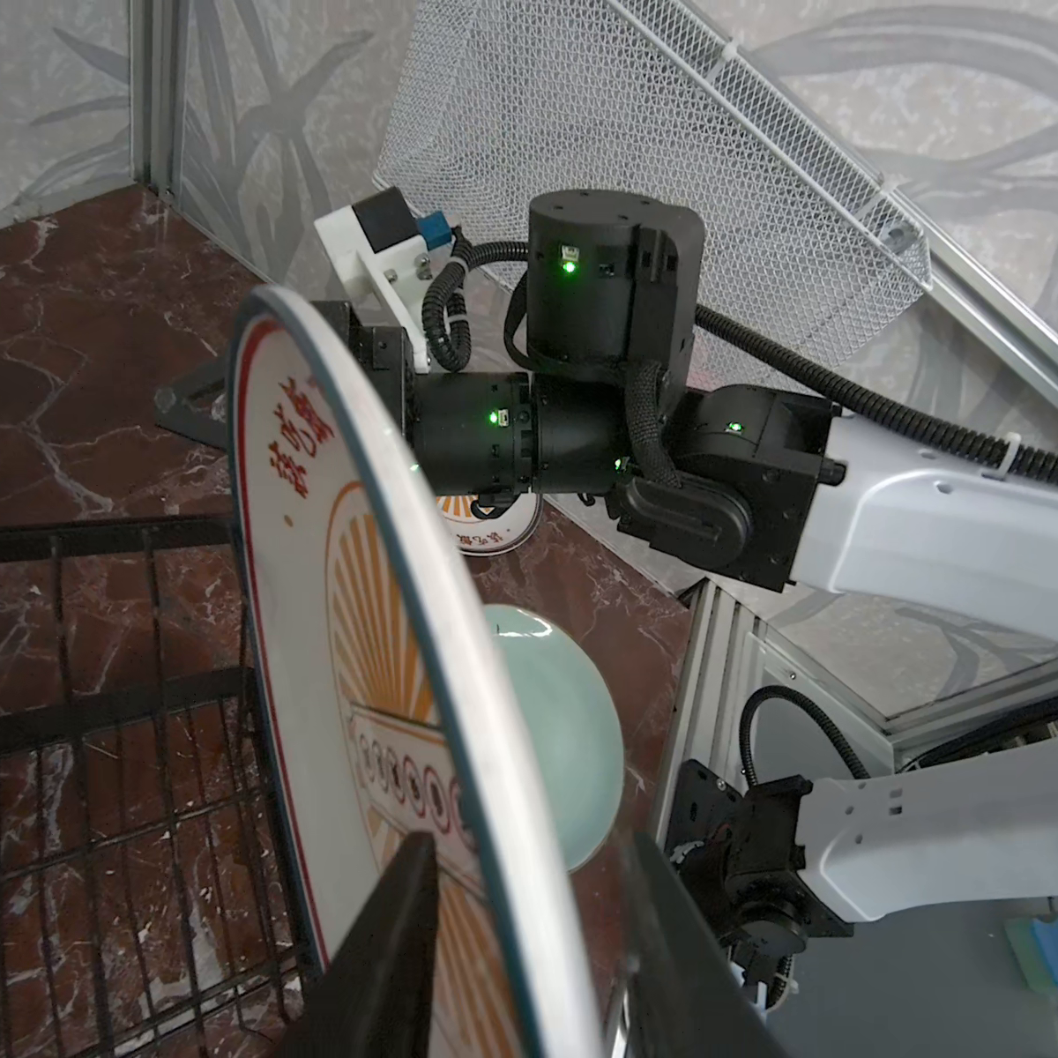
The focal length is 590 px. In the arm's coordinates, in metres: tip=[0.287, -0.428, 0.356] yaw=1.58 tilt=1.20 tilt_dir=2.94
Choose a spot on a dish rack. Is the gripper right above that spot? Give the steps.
Dish rack: at (9, 872)
Where the gripper would land: (247, 984)
Error right in the image: about -0.128 m
Error up in the image: about 0.040 m
Image right, in the arm's axes = (cos(yaw), sin(yaw)) = (cos(1.58), sin(1.58)) = (-0.009, 1.000)
Image up, in the arm's axes = (-sin(yaw), cos(yaw)) = (-1.000, -0.009)
Move = error right * image right + error up * image up = -0.128 * (-0.009, 1.000) + 0.040 * (-1.000, -0.009) = (-0.039, -0.128) m
New position = tip + move = (0.287, -0.428) + (-0.039, -0.128) = (0.248, -0.556) m
Distance to move = sqrt((-0.039)^2 + (-0.128)^2) = 0.134 m
Lined up (within 0.02 m)? 0.134 >= 0.02, so no
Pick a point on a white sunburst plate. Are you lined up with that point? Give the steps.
White sunburst plate: at (456, 751)
Where the gripper would land: (247, 984)
Error right in the image: about -0.026 m, after correcting for the viewing angle (in raw pixels, the point is right of the landing spot)
Error up in the image: about 0.003 m
Image right, in the arm's axes = (cos(yaw), sin(yaw)) = (cos(1.58), sin(1.58)) = (-0.009, 1.000)
Image up, in the arm's axes = (-sin(yaw), cos(yaw)) = (-1.000, -0.009)
Move = error right * image right + error up * image up = -0.026 * (-0.009, 1.000) + 0.003 * (-1.000, -0.009) = (-0.003, -0.026) m
New position = tip + move = (0.287, -0.428) + (-0.003, -0.026) = (0.284, -0.454) m
Distance to move = sqrt((-0.003)^2 + (-0.026)^2) = 0.026 m
Lined up (within 0.02 m)? 0.026 >= 0.02, so no
